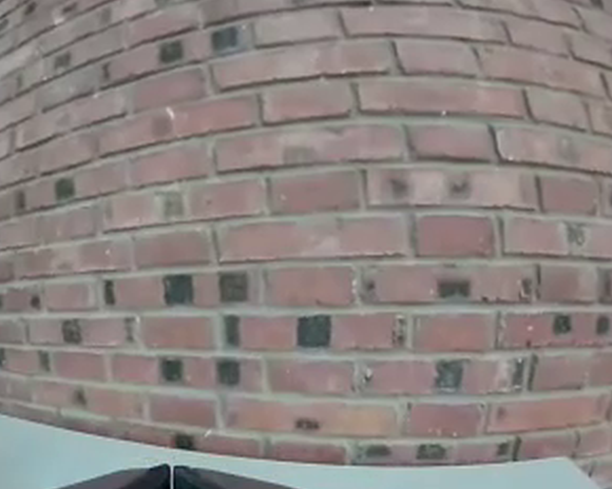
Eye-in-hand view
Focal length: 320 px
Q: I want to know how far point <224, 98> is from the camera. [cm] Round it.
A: Roughly 43 centimetres
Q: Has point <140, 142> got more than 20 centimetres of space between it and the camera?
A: Yes
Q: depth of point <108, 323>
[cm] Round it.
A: Roughly 40 centimetres
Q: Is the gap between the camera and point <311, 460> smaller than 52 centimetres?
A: Yes
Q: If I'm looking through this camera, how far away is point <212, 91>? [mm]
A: Roughly 430 millimetres
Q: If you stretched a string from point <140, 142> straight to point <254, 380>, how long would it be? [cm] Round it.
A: Roughly 37 centimetres
